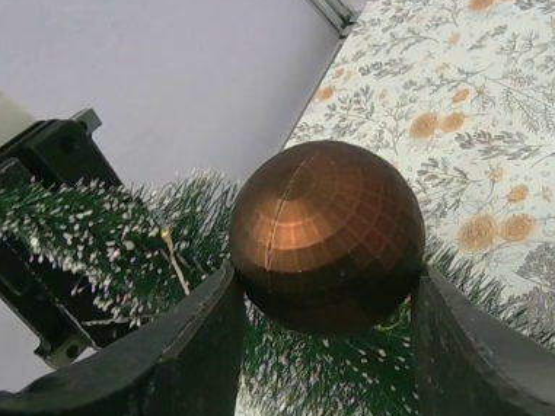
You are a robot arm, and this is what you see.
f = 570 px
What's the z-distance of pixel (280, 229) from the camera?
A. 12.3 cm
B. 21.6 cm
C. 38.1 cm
A

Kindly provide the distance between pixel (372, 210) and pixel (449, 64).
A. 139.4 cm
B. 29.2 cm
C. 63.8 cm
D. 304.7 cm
C

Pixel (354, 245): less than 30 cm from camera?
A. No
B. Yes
B

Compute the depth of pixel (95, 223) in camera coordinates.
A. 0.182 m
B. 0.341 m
A

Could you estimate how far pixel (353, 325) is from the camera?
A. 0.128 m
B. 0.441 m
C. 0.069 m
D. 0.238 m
A

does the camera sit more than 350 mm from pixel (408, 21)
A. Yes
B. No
A

